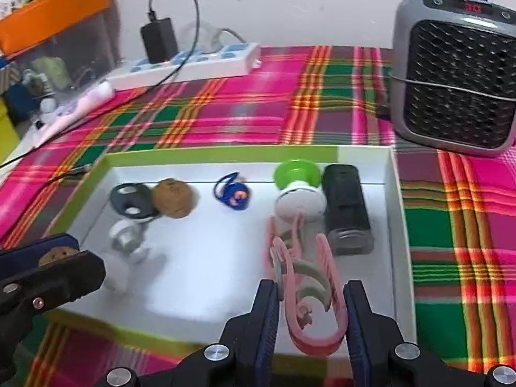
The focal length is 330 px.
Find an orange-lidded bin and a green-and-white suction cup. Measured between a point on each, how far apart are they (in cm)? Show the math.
Orange-lidded bin: at (75, 2), depth ≈ 36.8 cm
Green-and-white suction cup: at (296, 176), depth ≈ 21.7 cm
Offset in the image plane ≈ 51.3 cm
Depth offset = 36.8 - 21.7 = 15.1 cm
Total distance = √(offset in the image plane² + depth offset²) = √(51.3² + 15.1²) = 53.5 cm
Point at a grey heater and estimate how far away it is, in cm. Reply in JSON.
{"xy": [463, 60], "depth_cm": 20.4}
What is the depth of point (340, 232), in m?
0.188
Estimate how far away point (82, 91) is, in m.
0.482
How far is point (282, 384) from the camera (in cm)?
14.7
